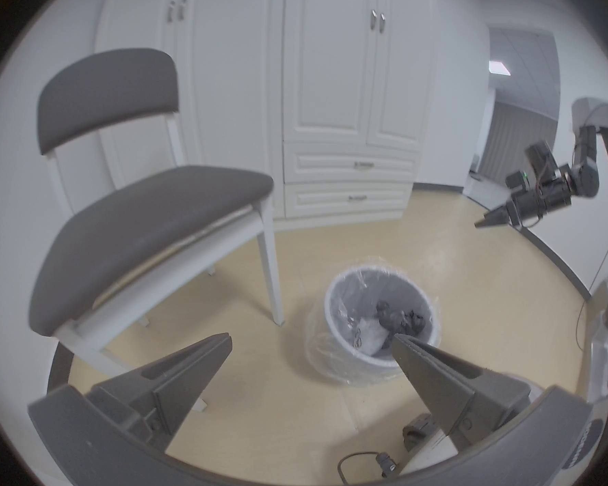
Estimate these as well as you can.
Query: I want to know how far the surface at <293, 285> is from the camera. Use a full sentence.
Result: The surface at <293, 285> appears at a camera distance of 65.7 cm.
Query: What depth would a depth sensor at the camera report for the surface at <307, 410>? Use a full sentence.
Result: In this image, the depth of the surface at <307, 410> is roughly 32.5 cm.
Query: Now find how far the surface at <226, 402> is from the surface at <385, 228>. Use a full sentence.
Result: The distance of the surface at <385, 228> from the surface at <226, 402> is about 108.6 cm.
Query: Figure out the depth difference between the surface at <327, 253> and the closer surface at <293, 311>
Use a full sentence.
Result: The range offset of the surface at <327, 253> beyond the surface at <293, 311> is 24.7 cm.
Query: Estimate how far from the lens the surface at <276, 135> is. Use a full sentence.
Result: The distance from the camera to the surface at <276, 135> is 65.9 cm.
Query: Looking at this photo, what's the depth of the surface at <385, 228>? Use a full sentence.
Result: From where the picture was taken, the surface at <385, 228> is about 100.6 cm away.
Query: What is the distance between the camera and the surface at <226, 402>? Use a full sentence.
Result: Seen from the camera, the surface at <226, 402> lies at a depth of 32.6 cm.
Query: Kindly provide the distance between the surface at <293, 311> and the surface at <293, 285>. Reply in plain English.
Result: Straight-line distance, the surface at <293, 311> to the surface at <293, 285>: 11.5 cm.
